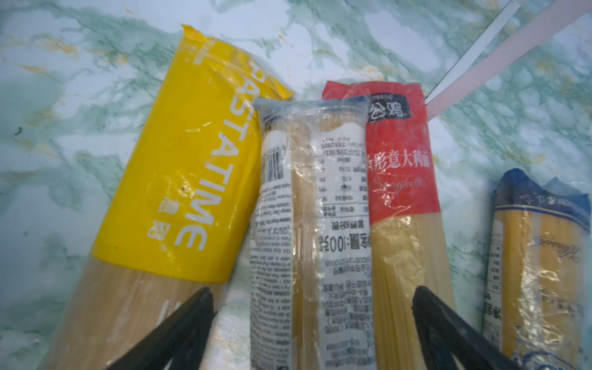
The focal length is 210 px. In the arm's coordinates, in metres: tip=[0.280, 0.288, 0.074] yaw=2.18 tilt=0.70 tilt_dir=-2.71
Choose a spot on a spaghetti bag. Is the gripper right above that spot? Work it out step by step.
Spaghetti bag: at (311, 262)
Where the gripper would land: (305, 290)
Gap right in the image: about 0.003 m
Gap up in the image: about 0.013 m
Image right, in the arm's axes = (cos(yaw), sin(yaw)) = (cos(2.18), sin(2.18)) = (-0.572, 0.820)
Image up, in the arm's axes = (-sin(yaw), cos(yaw)) = (-0.820, -0.572)
Move = gap right * image right + gap up * image up = 0.003 * (-0.572, 0.820) + 0.013 * (-0.820, -0.572) = (-0.012, -0.005) m
Goal = tip + move = (0.280, 0.288) + (-0.012, -0.005) = (0.268, 0.283) m
Distance to move = sqrt((-0.012)^2 + (-0.005)^2) = 0.013 m
Lined up (within 0.02 m)? 0.013 < 0.02, so yes
